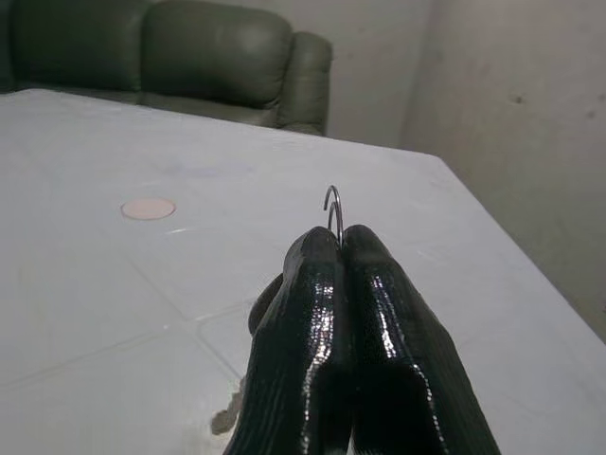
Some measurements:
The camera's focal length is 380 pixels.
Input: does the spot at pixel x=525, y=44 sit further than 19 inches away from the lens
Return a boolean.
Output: true
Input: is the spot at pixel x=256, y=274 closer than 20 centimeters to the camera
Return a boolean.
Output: false
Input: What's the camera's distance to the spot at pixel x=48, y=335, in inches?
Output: about 8.5 inches
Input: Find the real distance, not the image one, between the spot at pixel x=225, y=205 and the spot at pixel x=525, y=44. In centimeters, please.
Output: about 73.8 centimeters
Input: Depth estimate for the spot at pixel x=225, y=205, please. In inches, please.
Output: about 15.4 inches
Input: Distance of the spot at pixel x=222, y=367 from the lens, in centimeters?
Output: about 21.4 centimeters
